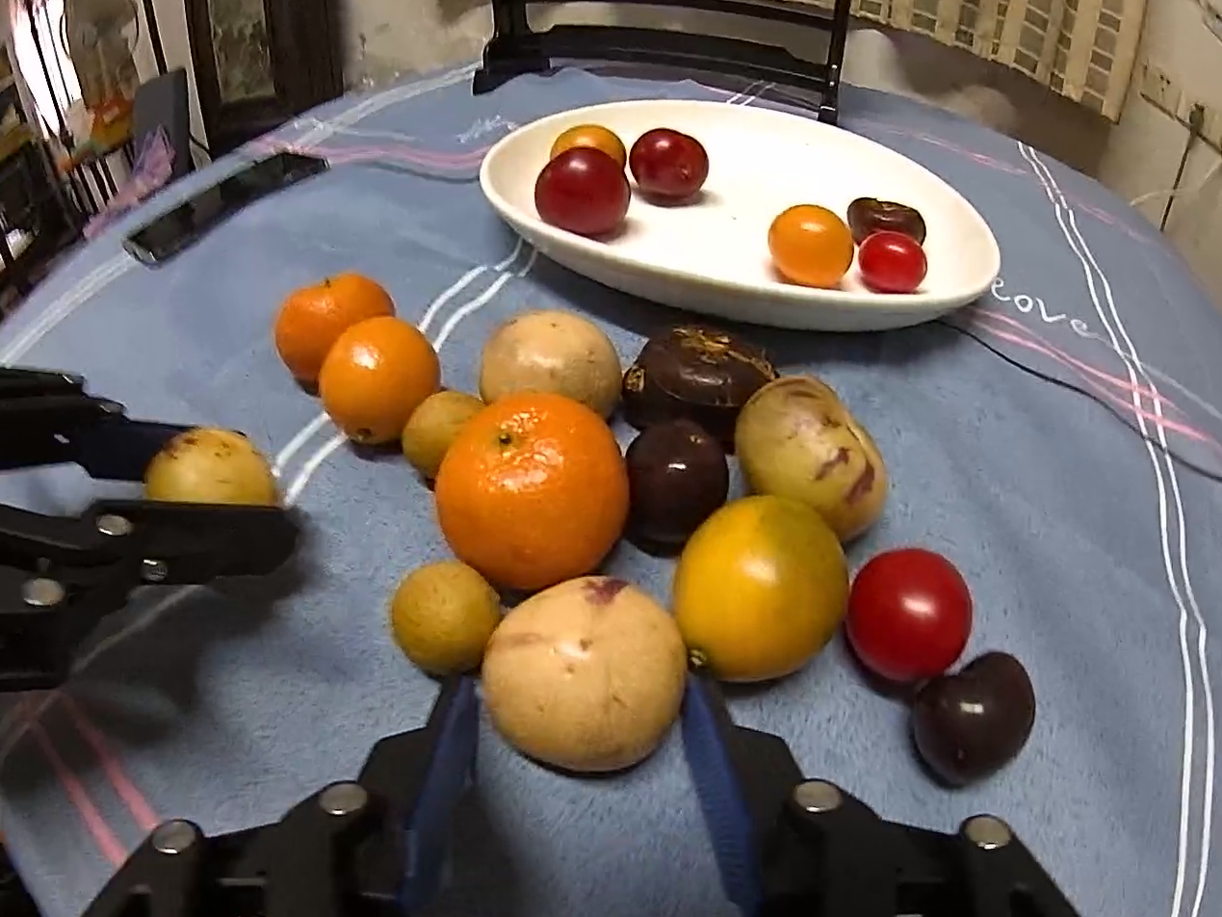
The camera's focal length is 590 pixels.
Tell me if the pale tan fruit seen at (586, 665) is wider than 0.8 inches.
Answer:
Yes
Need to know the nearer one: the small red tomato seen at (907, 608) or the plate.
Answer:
The small red tomato
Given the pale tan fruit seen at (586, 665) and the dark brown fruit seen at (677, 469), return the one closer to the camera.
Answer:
The pale tan fruit
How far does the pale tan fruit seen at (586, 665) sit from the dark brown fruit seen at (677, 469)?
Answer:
2.2 inches
